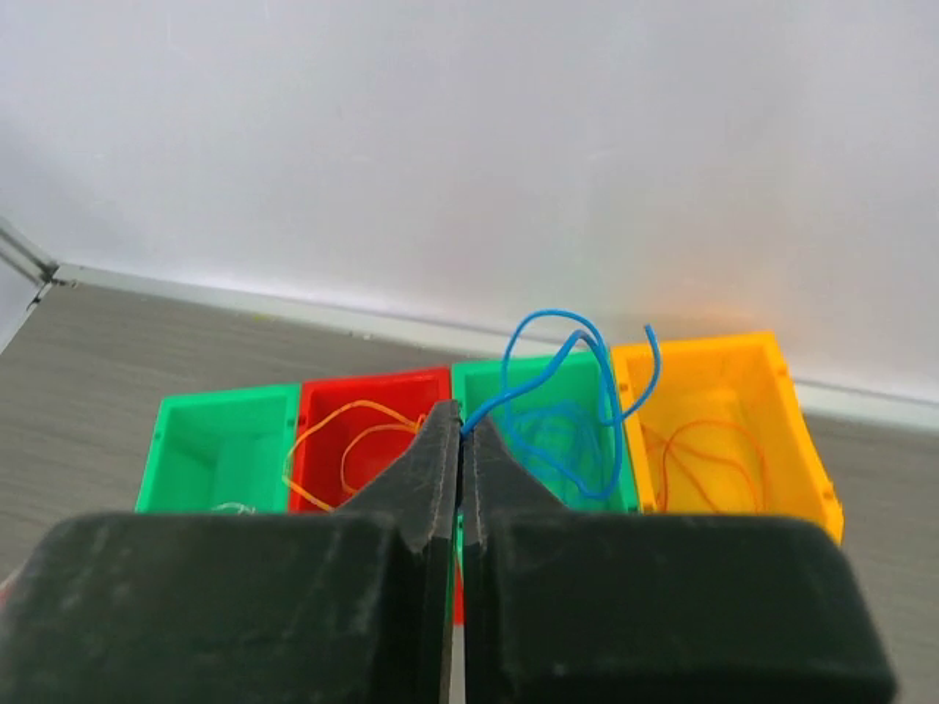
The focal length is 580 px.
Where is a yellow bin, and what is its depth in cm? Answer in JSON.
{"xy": [719, 439], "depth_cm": 45.9}
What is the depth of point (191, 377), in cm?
57.0
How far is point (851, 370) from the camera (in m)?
0.46
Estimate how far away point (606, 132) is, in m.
0.33
